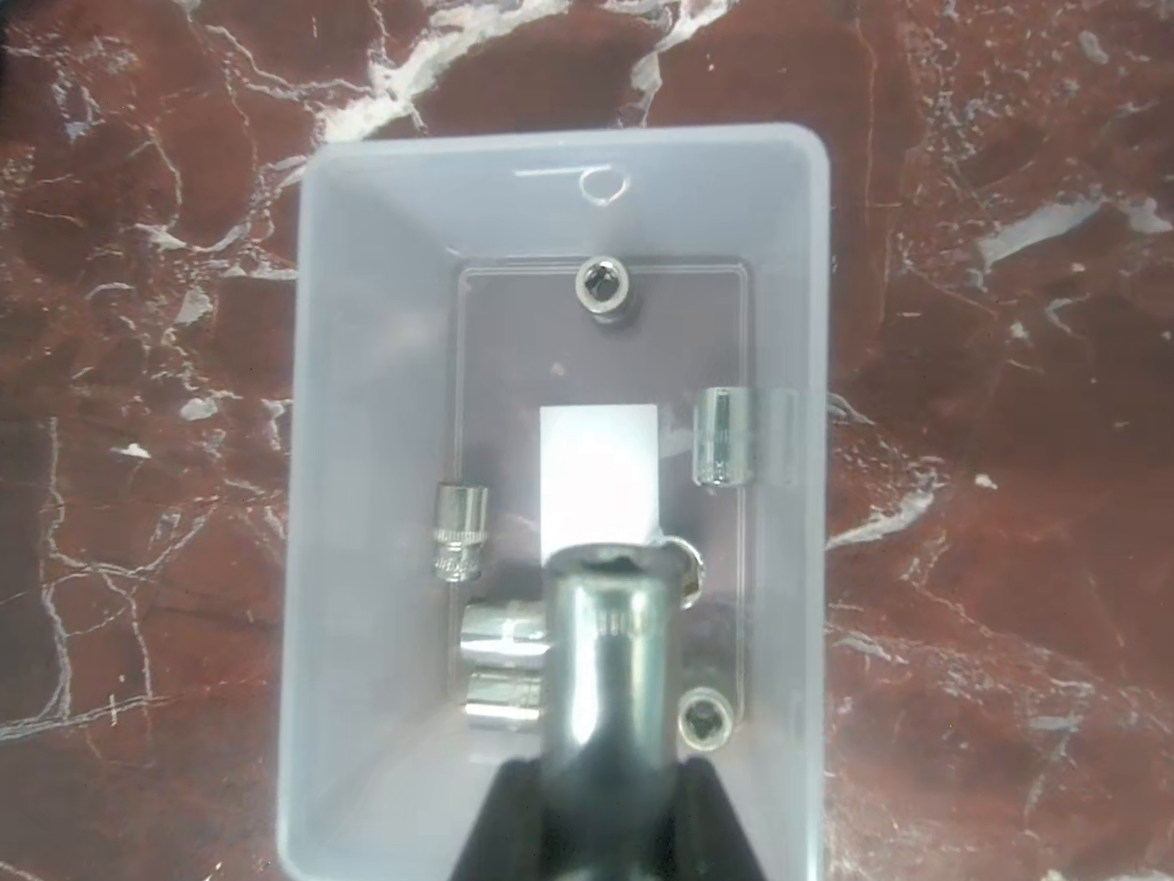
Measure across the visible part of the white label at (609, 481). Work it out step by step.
Real size ≈ 3.6 cm
Opposite edges: (539, 483), (658, 481)
Apparent size = √((658 - 539)² + (483 - 481)²) = 119 px
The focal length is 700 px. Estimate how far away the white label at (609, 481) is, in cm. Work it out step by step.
Depth = focal length × real size / apparent size = 700 × 3.6 / 119 = 21.2 cm
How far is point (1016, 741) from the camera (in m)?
0.191
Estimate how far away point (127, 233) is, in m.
0.239
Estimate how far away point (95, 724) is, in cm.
23.2
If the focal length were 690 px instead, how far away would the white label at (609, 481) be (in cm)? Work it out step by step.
Depth = focal length × real size / apparent size = 690 × 3.6 / 119 = 20.9 cm
